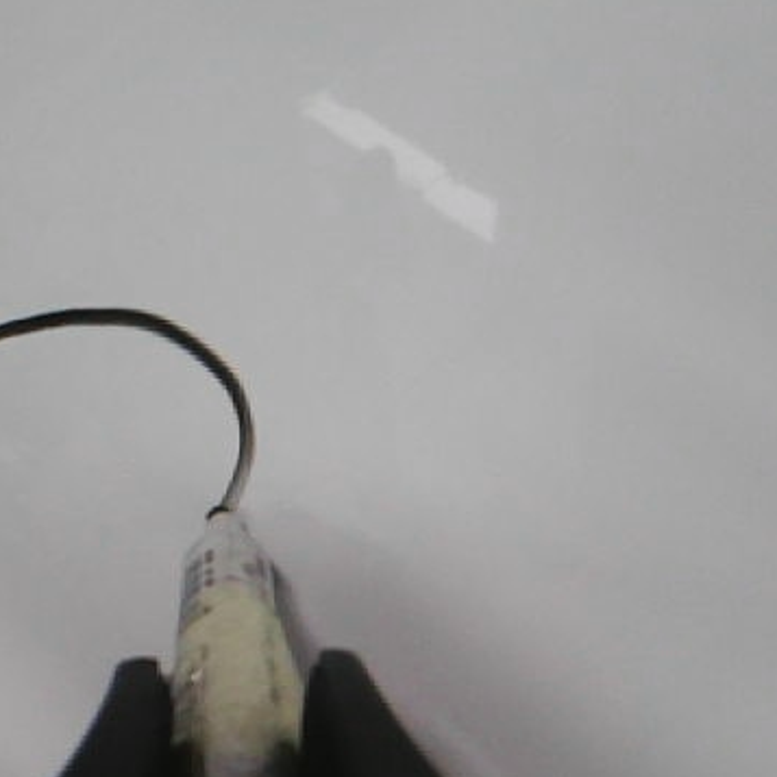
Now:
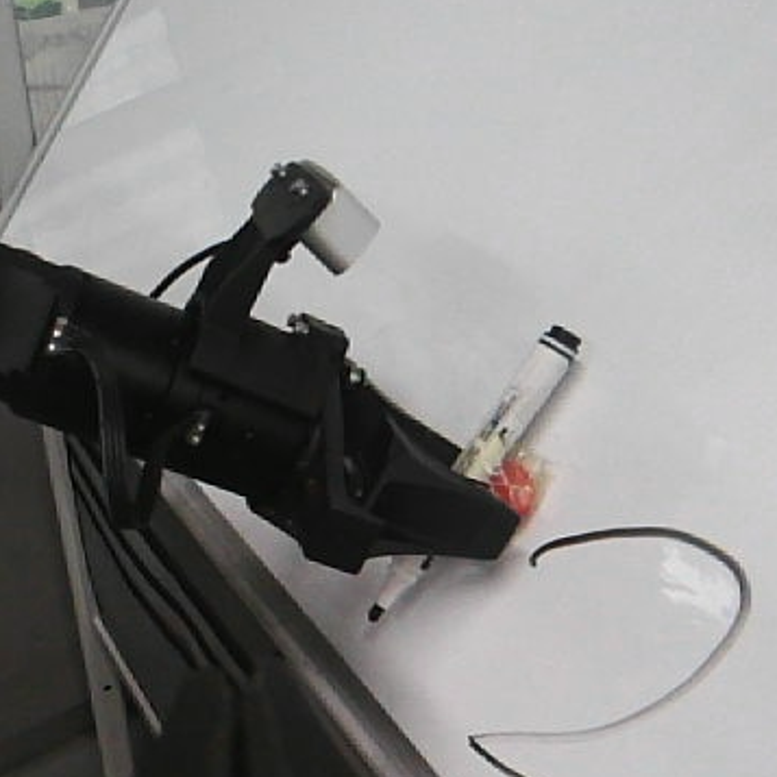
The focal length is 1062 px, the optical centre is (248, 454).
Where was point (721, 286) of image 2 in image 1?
out of view
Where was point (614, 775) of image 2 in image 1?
[33, 704]
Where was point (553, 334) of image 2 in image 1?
out of view
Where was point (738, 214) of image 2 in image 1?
out of view
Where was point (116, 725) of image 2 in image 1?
out of view
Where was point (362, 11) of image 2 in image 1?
out of view
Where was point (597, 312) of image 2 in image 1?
out of view
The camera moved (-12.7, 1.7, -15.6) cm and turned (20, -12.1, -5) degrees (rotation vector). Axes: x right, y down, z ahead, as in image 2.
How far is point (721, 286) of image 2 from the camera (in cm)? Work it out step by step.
In image 1: out of view, so can't triangulate
Depth by eye ≈ 36.7 cm
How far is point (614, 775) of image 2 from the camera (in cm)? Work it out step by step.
In image 1: (33, 704)
Lens distortion: small
With the camera's turn undone = (33, 704) rotated by (-20, 12.1, 5) degrees = (205, 1125)
Shift in x = 205 - 614 = -409 px
Pixels from centre = 205 - 248 = -43 px
Depth = (focal length · move right - pixels from centre · move ahead) / shift = (1062 · (-12.7) - (-43) · (-15.6)) / (-409) = (-13487.4 - 670.8) / (-409) = -14158.2 / (-409) = 34.6 cm
